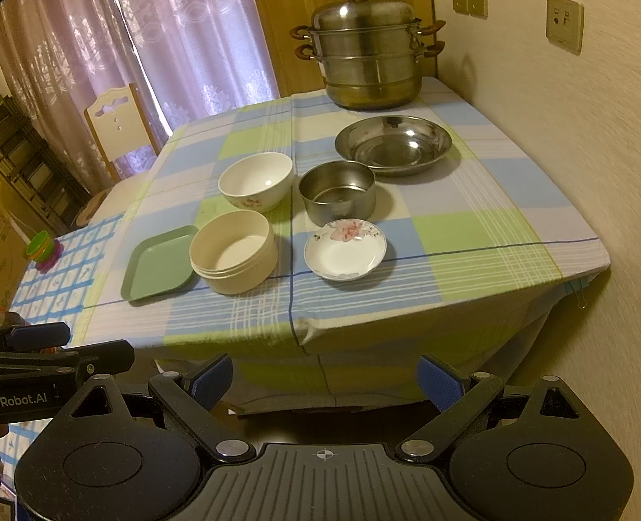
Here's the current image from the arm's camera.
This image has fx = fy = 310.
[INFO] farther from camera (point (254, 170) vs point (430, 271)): point (254, 170)
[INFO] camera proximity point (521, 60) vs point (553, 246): point (553, 246)
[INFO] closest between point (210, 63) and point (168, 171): point (168, 171)
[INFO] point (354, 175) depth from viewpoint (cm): 49
